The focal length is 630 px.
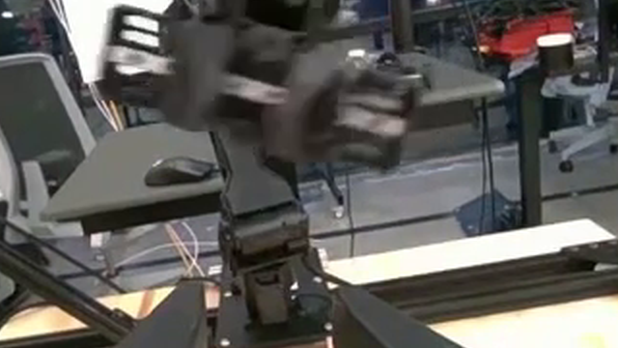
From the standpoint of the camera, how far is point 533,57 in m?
2.386

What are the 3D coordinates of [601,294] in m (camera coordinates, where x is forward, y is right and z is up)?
(0.663, 0.289, -0.122)

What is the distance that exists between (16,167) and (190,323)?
7.764ft

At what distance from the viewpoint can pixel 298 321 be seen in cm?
65.1

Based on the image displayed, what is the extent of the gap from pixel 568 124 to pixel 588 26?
1.420m

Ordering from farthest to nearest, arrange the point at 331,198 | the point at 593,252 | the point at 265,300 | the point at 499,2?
the point at 331,198, the point at 499,2, the point at 593,252, the point at 265,300

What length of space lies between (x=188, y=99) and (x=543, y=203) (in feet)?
9.873

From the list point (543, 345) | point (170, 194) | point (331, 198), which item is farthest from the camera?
point (331, 198)

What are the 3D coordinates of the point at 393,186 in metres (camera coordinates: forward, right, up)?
(3.575, 0.451, -0.074)

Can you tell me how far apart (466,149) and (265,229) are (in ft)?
10.579

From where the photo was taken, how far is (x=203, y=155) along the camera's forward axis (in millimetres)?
1188

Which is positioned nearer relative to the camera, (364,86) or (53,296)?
(364,86)

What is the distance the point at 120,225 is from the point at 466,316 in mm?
610

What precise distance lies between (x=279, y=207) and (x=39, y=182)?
1790 millimetres

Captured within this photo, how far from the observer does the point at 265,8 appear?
1.233 ft

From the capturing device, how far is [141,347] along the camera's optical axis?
0.075 m

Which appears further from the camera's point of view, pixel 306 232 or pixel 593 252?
pixel 593 252

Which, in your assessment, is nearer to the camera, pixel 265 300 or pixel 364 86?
pixel 364 86

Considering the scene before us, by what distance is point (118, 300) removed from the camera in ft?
2.596

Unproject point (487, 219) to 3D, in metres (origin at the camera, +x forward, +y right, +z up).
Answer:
(2.914, 0.782, -0.207)

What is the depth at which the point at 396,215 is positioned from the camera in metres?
3.156

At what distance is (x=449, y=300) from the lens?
670 mm

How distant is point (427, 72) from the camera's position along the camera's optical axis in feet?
3.824
